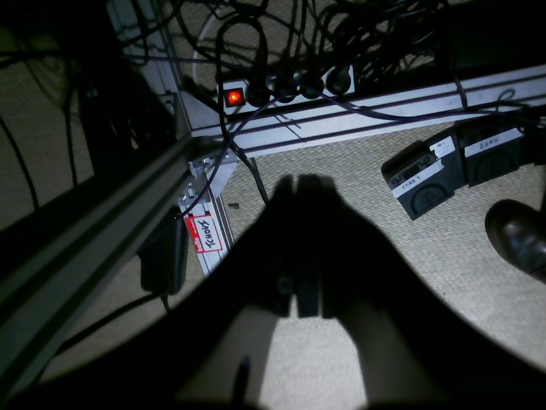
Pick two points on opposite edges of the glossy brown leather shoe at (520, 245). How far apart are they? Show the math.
Physical size ≈ 9.8 cm
Edges: (507, 261), (541, 221)
Size in the image = sqrt((541 - 507)^2 + (261 - 221)^2) = 52 px
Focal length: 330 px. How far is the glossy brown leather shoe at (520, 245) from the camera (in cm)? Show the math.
Depth = focal length * physical size / size in the image = 330 * 9.8 / 52 = 62.2 cm
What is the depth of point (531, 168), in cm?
62.6
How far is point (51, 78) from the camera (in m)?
0.584
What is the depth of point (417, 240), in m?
0.675
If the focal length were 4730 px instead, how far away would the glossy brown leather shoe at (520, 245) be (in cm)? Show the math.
Depth = focal length * physical size / size in the image = 4730 * 9.8 / 52 = 891.4 cm
